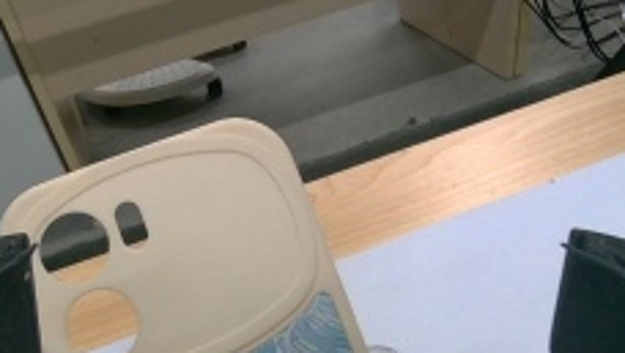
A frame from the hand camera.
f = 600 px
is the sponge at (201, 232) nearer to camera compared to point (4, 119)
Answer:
not found
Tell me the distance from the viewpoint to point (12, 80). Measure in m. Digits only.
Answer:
1.165
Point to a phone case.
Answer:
(228, 348)
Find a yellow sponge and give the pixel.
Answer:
not found
